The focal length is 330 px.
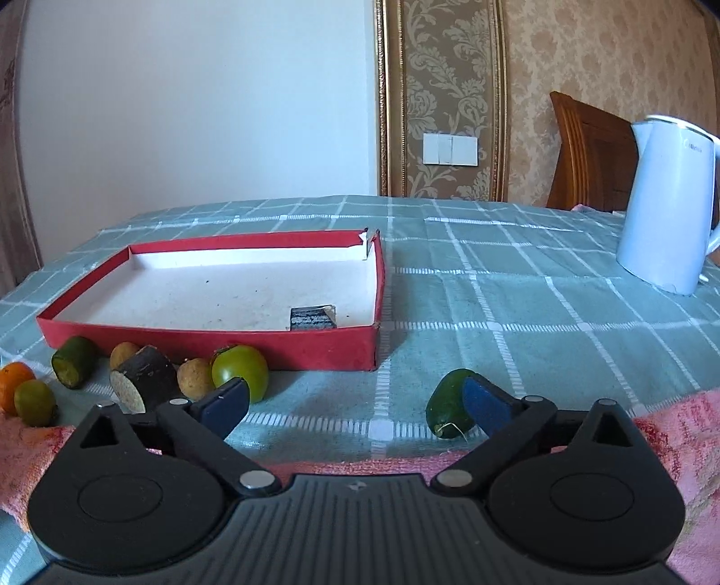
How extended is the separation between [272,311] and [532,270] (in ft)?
0.939

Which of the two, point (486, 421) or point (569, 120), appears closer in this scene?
point (486, 421)

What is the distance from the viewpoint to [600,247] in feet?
1.426

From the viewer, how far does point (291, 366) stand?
0.210m

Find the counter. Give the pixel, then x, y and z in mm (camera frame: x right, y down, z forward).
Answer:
(517, 288), at (161, -13, 313)

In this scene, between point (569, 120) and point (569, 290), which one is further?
point (569, 120)

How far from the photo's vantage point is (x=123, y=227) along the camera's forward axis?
0.600m

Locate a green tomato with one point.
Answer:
(240, 368)

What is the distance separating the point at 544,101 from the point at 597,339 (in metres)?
1.050

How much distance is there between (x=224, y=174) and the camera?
0.860 meters

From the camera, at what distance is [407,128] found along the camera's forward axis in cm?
80.9

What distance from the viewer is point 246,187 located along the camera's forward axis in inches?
35.10

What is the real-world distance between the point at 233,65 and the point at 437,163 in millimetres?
643

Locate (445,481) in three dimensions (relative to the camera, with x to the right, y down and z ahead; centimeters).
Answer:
(1.7, 3.4, 5.5)

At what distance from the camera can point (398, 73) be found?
0.728m

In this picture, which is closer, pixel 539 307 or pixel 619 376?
pixel 619 376

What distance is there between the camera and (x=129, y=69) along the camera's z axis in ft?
2.111

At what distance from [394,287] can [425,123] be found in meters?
0.695

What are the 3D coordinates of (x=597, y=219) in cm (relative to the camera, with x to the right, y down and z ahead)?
(54.0, -18.3, 60.1)

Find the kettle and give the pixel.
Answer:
[670, 202]
